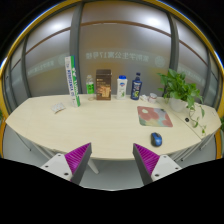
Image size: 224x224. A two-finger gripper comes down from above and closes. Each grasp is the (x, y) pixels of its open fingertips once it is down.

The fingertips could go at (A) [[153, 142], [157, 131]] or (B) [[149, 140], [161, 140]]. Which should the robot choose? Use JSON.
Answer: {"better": "B", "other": "finger_hits_object"}

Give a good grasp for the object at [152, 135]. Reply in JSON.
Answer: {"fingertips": [[148, 138], [162, 141]]}

